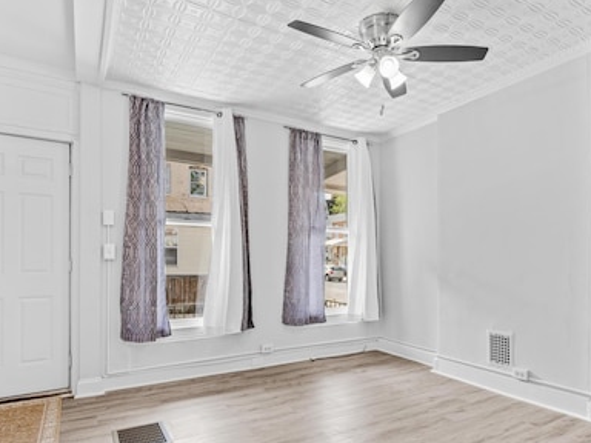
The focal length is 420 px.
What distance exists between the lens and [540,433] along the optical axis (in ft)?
8.52

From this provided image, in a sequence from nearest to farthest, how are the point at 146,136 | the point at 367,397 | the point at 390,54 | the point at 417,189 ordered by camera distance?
the point at 390,54
the point at 367,397
the point at 146,136
the point at 417,189

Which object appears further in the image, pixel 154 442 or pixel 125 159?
pixel 125 159

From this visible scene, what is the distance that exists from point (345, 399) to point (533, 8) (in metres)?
3.13

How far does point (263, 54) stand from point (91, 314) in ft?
8.57

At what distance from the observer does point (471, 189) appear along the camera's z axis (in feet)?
12.8

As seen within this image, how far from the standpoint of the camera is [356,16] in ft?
9.15

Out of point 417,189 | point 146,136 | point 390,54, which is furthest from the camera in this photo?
point 417,189

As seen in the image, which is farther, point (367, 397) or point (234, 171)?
point (234, 171)

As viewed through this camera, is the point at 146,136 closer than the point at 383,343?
Yes

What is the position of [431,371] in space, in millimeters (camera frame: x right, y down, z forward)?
(1422, 1563, 4154)

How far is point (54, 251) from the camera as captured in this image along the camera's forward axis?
12.6 ft

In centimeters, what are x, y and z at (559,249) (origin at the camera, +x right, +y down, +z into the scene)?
(207, 22, 311)

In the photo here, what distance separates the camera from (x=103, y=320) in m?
3.85

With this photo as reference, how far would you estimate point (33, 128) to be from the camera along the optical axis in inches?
150

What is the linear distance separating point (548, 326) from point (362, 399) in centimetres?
162

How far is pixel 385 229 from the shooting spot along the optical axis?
5.27 meters

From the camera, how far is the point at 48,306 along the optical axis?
3.77 meters

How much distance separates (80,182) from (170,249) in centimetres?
96

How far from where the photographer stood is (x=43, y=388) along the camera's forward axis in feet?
12.1

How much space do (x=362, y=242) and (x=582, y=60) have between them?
111 inches

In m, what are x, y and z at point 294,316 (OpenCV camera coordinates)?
(0.01, 1.05, 4.59)

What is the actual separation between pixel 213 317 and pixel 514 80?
3.48m
